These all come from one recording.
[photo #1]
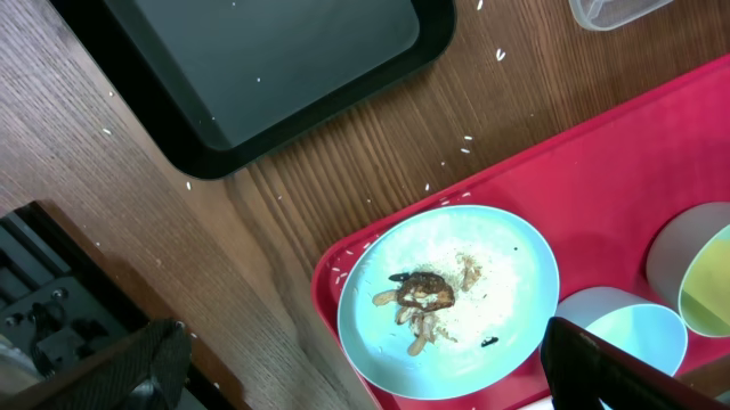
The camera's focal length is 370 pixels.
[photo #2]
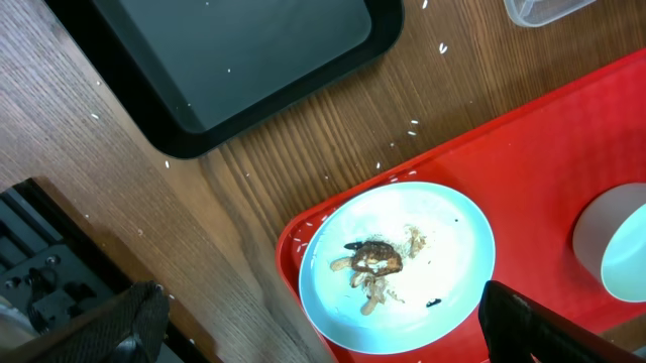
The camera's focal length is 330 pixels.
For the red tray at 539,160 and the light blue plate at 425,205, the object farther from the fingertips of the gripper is the red tray.
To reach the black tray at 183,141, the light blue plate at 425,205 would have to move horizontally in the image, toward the left.
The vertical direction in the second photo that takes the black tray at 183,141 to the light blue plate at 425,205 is down.
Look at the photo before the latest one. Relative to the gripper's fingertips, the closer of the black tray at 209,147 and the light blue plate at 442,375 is the black tray.
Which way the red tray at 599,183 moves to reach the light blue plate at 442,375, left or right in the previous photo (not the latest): left.
